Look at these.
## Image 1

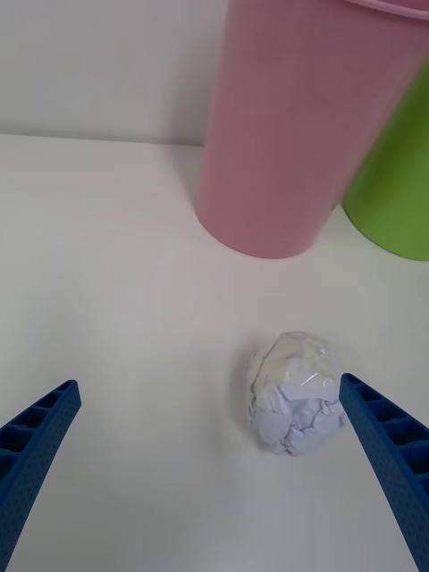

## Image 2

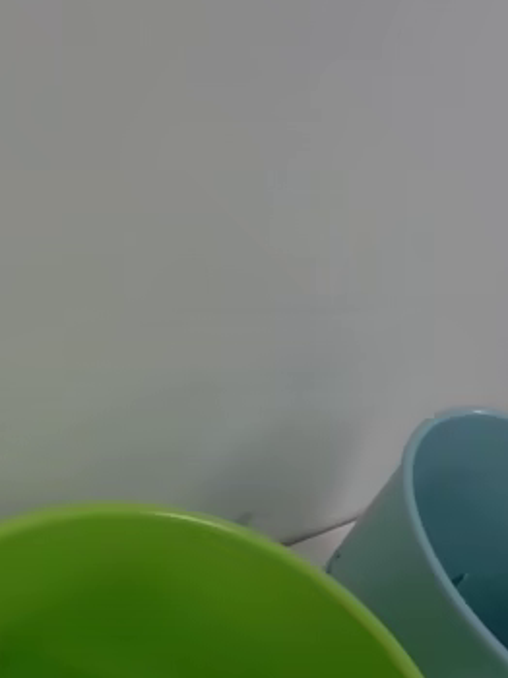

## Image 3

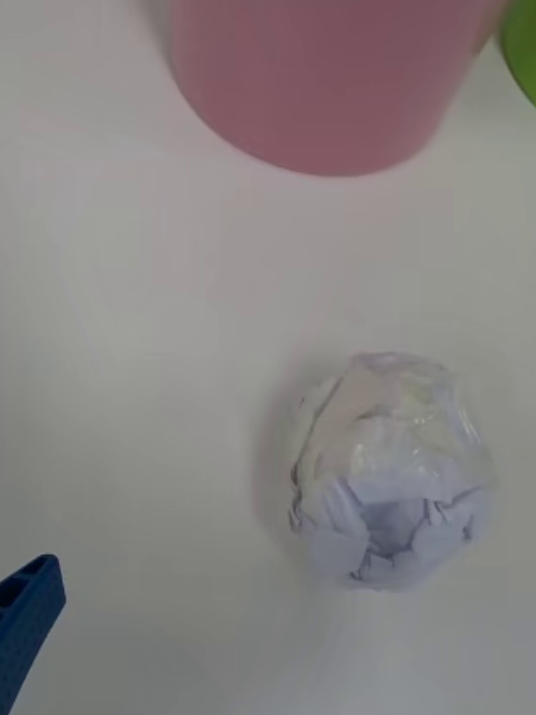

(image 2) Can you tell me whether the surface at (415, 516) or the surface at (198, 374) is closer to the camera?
surface at (415, 516)

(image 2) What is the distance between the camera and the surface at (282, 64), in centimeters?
25.9

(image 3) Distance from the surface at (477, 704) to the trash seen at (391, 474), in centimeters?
10.4

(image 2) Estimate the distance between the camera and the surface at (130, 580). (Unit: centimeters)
23.6

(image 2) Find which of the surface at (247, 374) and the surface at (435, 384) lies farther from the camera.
surface at (435, 384)

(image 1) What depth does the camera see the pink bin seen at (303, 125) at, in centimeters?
25.8

